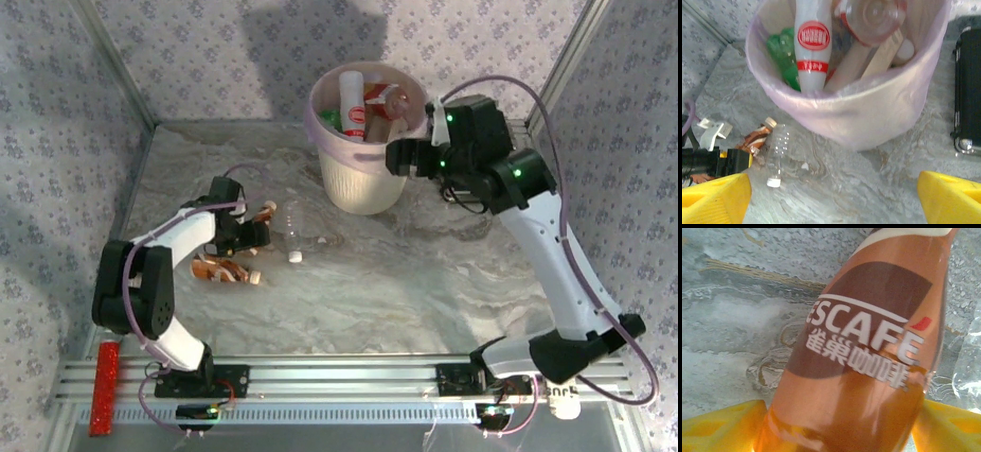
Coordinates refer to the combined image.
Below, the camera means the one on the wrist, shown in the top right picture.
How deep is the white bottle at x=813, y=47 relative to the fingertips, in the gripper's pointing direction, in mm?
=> 186 mm or so.
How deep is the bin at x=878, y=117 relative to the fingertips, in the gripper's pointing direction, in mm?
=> 118 mm or so.
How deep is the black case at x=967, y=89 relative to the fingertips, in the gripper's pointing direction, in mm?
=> 292 mm or so.
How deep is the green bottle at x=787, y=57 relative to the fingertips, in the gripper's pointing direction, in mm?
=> 228 mm or so.
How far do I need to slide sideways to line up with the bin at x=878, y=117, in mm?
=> Something like 53 mm to the right.
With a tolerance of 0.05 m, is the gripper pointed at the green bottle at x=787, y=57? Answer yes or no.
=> no
